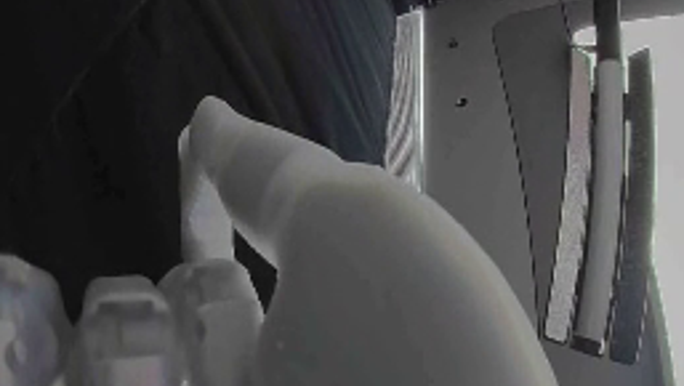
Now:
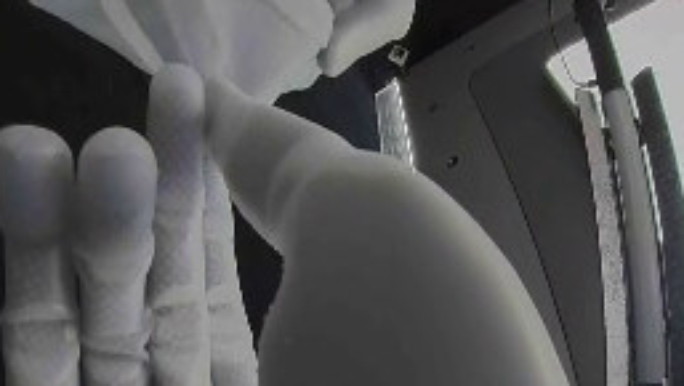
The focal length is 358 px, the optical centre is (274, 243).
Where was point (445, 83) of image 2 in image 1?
[469, 24]
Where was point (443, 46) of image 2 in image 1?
out of view
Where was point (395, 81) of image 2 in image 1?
[420, 9]
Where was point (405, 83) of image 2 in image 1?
[430, 15]
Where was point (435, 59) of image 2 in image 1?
out of view
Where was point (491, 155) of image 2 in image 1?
[500, 105]
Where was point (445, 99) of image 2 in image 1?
[466, 39]
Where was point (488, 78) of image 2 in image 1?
[512, 31]
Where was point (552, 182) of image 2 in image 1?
[554, 148]
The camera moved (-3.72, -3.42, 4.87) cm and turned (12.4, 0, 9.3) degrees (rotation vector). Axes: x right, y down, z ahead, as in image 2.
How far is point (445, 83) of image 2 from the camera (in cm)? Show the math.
Same point in image 1: (469, 24)
Lens distortion: too large to triangulate
Estimated depth ≈ 213.1 cm
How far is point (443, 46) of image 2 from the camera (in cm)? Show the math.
Same point in image 1: out of view, so can't triangulate
Estimated depth ≈ 235.2 cm
